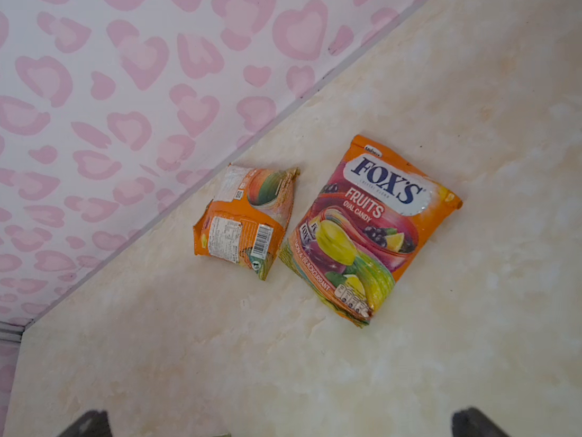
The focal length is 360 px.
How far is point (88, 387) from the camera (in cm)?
57.2
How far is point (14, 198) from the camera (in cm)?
56.9
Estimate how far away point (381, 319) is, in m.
0.320
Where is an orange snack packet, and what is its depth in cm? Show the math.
Pixel: (374, 216)
Edges: (319, 297), (412, 165)
Apparent size = sqrt((412 - 319)^2 + (297 - 165)^2) = 161 px
Real size ≈ 14.6 cm
Depth = focal length * real size / apparent size = 360 * 14.6 / 161 = 32.6 cm
